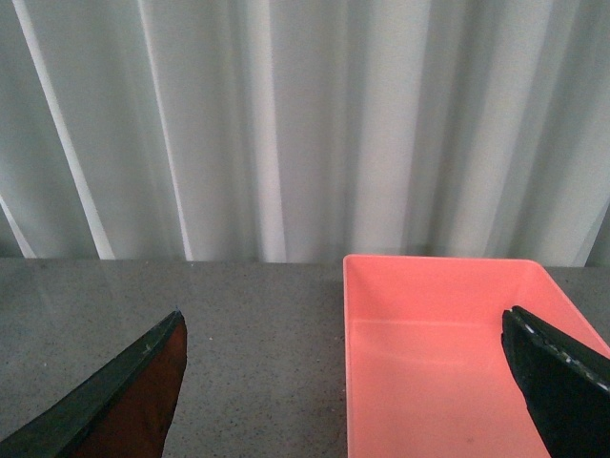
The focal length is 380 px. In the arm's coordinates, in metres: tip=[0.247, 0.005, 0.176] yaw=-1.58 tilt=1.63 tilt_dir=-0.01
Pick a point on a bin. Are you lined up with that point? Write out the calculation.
Bin: pixel (449, 362)
Going straight down, the gripper lands: below the picture
Offset right in the picture ≈ 0.160 m
Offset up in the picture ≈ 0.261 m
Picture right, in the arm's axes = (cos(yaw), sin(yaw)) = (cos(-1.58), sin(-1.58)) = (-0.009, -1.000)
Picture up, in the arm's axes = (-sin(yaw), cos(yaw)) = (1.000, -0.009)
Move = offset right × picture right + offset up × picture up = 0.160 × (-0.009, -1.000) + 0.261 × (1.000, -0.009) = (0.260, -0.162) m
Target = tip + move = (0.247, 0.005) + (0.260, -0.162) = (0.507, -0.157) m
Length of the move = √(0.260² + (-0.162)²) = 0.306 m
Lined up (within 0.02 m)? 0.306 ≥ 0.02, so no
